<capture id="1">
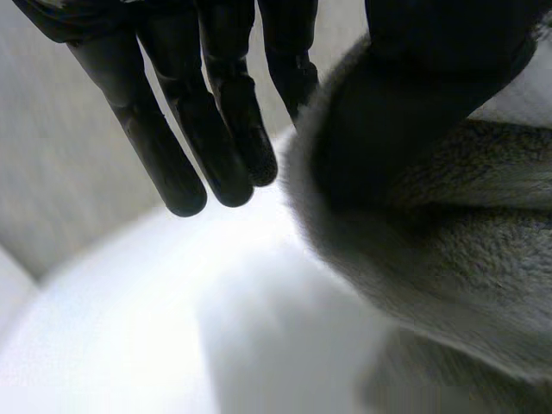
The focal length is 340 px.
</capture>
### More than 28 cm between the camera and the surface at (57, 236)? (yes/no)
yes

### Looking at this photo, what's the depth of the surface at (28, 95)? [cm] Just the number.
52.7

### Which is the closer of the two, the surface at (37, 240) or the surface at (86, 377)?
surface at (86, 377)

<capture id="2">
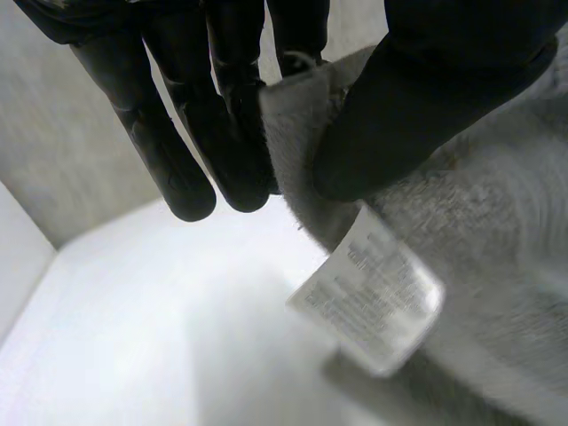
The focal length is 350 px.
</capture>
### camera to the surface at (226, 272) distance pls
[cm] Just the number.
37.8

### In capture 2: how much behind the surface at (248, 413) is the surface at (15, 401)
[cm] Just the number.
9.3

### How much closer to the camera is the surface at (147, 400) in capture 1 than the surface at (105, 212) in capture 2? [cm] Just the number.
47.1

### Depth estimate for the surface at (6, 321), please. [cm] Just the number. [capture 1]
46.5

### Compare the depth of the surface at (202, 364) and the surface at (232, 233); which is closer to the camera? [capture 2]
surface at (202, 364)

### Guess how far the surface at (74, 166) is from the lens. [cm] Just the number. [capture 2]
63.7

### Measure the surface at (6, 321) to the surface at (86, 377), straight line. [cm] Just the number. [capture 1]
29.9

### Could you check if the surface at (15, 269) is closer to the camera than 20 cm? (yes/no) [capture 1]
no

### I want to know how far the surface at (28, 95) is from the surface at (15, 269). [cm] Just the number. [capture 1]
28.5

